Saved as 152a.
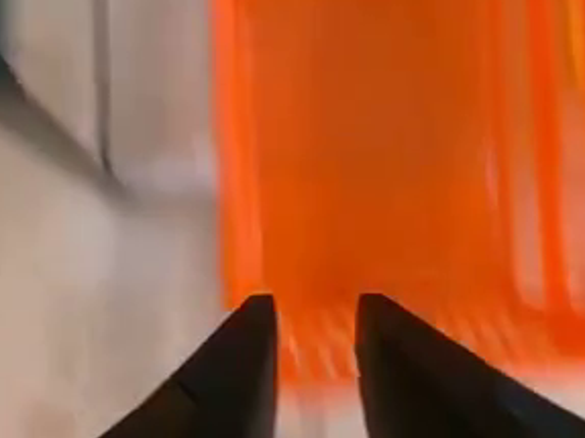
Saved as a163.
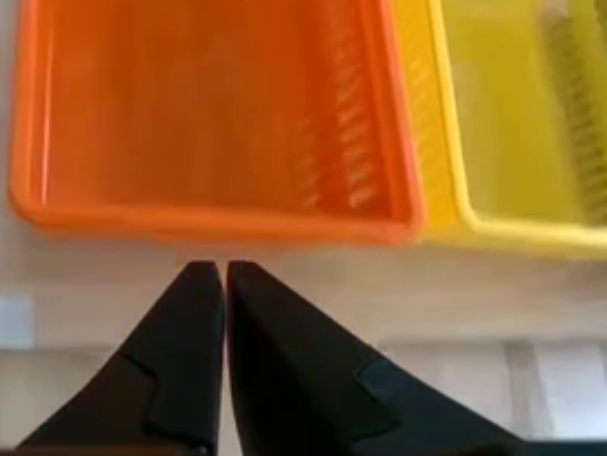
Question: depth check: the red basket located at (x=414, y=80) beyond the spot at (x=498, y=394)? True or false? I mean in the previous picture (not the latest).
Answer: true

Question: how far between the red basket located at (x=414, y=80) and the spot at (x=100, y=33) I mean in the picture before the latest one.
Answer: Measured point to point, the red basket located at (x=414, y=80) and the spot at (x=100, y=33) are 12 centimetres apart.

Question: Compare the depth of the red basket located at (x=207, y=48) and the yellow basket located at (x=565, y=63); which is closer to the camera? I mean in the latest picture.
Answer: Measured from the camera, the closer of the red basket located at (x=207, y=48) and the yellow basket located at (x=565, y=63) is the red basket.

